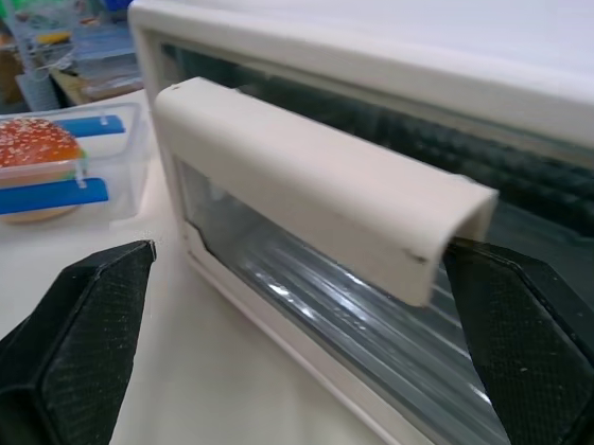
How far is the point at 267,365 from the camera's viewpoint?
24.6 centimetres

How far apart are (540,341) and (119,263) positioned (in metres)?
0.076

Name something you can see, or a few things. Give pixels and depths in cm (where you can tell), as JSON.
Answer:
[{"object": "clear food container", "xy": [33, 172]}, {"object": "white bar handle", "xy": [308, 182], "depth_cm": 10.5}]

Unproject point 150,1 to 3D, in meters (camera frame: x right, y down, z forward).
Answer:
(-0.069, -0.104, 0.193)

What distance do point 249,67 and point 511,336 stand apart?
0.426ft

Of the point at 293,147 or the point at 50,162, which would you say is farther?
the point at 50,162

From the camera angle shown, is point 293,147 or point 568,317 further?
point 293,147

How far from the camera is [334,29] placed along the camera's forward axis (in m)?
0.128

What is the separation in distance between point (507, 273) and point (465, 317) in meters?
0.019

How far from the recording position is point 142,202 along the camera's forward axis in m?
0.401

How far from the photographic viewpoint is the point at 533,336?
6.9 centimetres

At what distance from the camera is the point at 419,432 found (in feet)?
0.582

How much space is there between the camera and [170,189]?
0.249 meters

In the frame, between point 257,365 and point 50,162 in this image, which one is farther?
point 50,162

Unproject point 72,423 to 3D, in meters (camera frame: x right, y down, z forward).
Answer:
(-0.034, 0.031, 0.061)

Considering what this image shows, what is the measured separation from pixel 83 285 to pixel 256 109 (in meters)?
0.084

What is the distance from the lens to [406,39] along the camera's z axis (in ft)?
0.373

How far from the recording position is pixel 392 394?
19.2 cm
